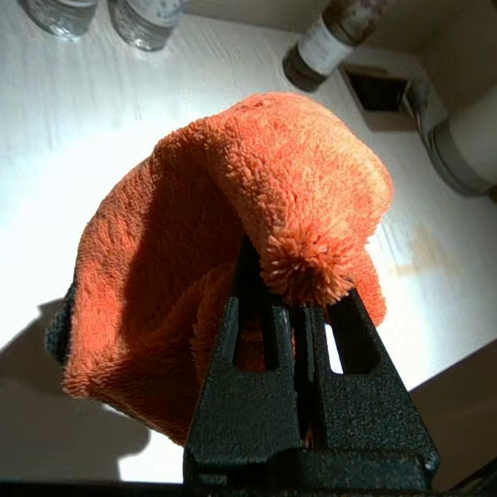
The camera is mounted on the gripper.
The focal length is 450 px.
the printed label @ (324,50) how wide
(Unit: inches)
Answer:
around 2 in
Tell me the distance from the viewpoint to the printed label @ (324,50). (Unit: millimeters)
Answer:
around 568 mm
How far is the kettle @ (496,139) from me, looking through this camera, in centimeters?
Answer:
around 65 cm
